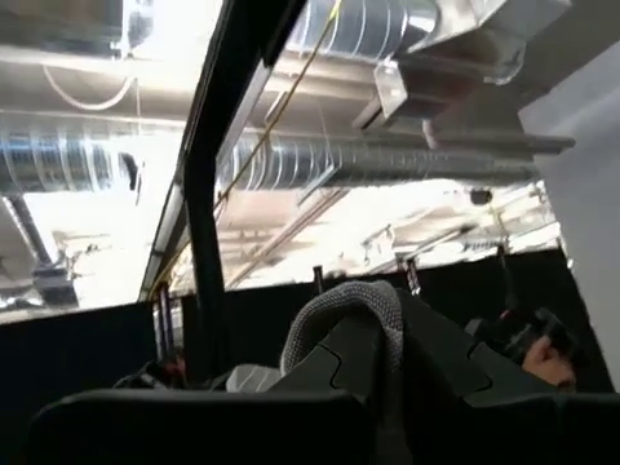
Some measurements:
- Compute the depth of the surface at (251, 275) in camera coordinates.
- 3.67 m
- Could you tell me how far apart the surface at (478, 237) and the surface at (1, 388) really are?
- 3.33 m
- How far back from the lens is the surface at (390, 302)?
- 0.09 m
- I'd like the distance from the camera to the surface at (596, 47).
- 2.69 m
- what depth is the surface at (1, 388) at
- 1.12 m
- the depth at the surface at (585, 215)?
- 2.89 m
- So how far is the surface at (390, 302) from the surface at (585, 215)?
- 3.45 m
